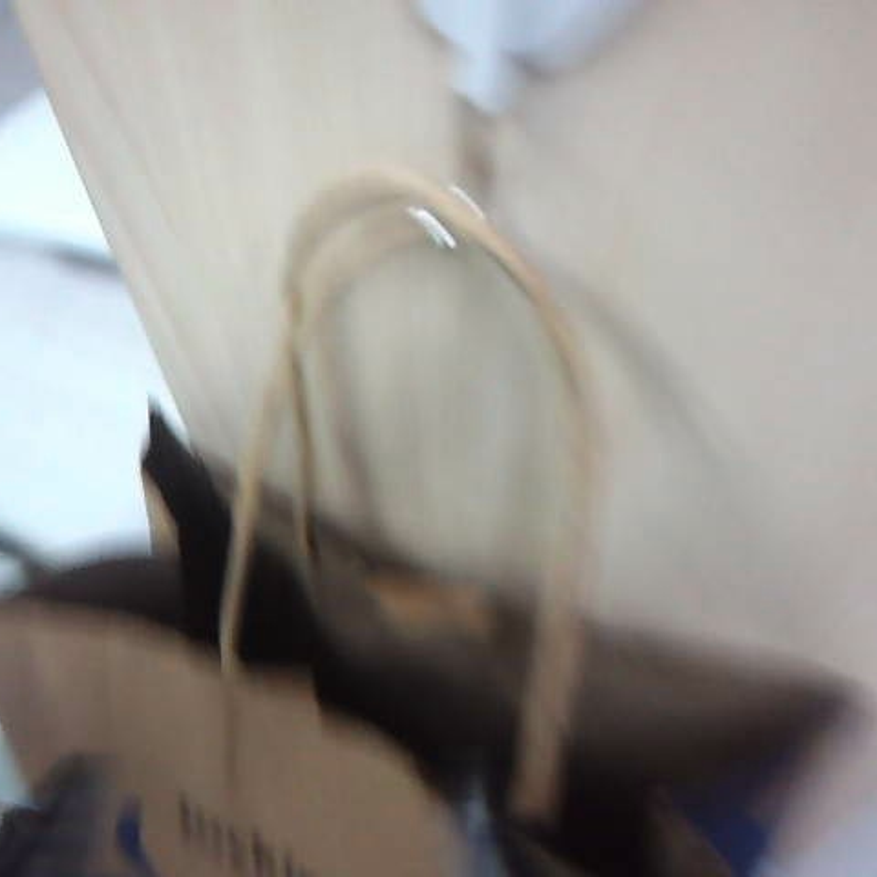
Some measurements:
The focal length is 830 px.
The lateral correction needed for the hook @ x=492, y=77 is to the right.
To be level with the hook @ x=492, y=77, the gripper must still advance 5.7 centimetres.
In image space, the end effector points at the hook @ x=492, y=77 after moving up.
